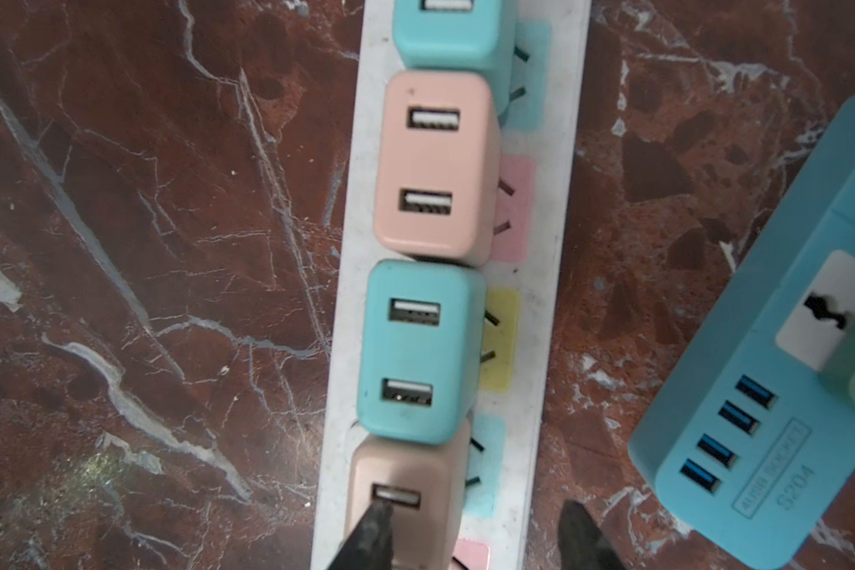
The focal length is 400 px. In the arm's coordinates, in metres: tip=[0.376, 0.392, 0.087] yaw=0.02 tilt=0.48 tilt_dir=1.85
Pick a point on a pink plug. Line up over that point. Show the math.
Pink plug: pixel (434, 524)
Spot straight below the gripper: (474, 484)
Offset right in the picture ≈ -0.008 m
Offset up in the picture ≈ -0.002 m
Picture right, in the arm's axes = (cos(yaw), sin(yaw)) = (cos(0.02), sin(0.02)) = (1.000, 0.020)
Picture up, in the arm's axes = (-sin(yaw), cos(yaw)) = (-0.020, 1.000)
Move = offset right × picture right + offset up × picture up = -0.008 × (1.000, 0.020) + (-0.002) × (-0.020, 1.000) = (-0.008, -0.002) m
Goal = tip + move = (0.376, 0.392) + (-0.008, -0.002) = (0.368, 0.390) m
Length of the move = √((-0.008)² + (-0.002)²) = 0.008 m
Lined up to begin with (within 0.02 m)? 0.008 < 0.02, so yes
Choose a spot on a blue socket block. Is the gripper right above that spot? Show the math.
Blue socket block: pixel (749, 424)
Spot straight below the gripper: (474, 484)
Offset right in the picture ≈ 0.088 m
Offset up in the picture ≈ 0.008 m
Picture right, in the arm's axes = (cos(yaw), sin(yaw)) = (cos(0.02), sin(0.02)) = (1.000, 0.020)
Picture up, in the arm's axes = (-sin(yaw), cos(yaw)) = (-0.020, 1.000)
Move = offset right × picture right + offset up × picture up = 0.088 × (1.000, 0.020) + 0.008 × (-0.020, 1.000) = (0.088, 0.010) m
Goal = tip + move = (0.376, 0.392) + (0.088, 0.010) = (0.464, 0.402) m
Length of the move = √(0.088² + 0.010²) = 0.089 m
Lined up (within 0.02 m)? 0.089 ≥ 0.02, so no
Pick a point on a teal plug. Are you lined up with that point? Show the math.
Teal plug: pixel (418, 350)
Spot straight below the gripper: (474, 484)
Offset right in the picture ≈ -0.011 m
Offset up in the picture ≈ 0.037 m
Picture right, in the arm's axes = (cos(yaw), sin(yaw)) = (cos(0.02), sin(0.02)) = (1.000, 0.020)
Picture up, in the arm's axes = (-sin(yaw), cos(yaw)) = (-0.020, 1.000)
Move = offset right × picture right + offset up × picture up = -0.011 × (1.000, 0.020) + 0.037 × (-0.020, 1.000) = (-0.012, 0.037) m
Goal = tip + move = (0.376, 0.392) + (-0.012, 0.037) = (0.364, 0.429) m
Length of the move = √((-0.012)² + 0.037²) = 0.039 m
Lined up (within 0.02 m)? 0.039 ≥ 0.02, so no
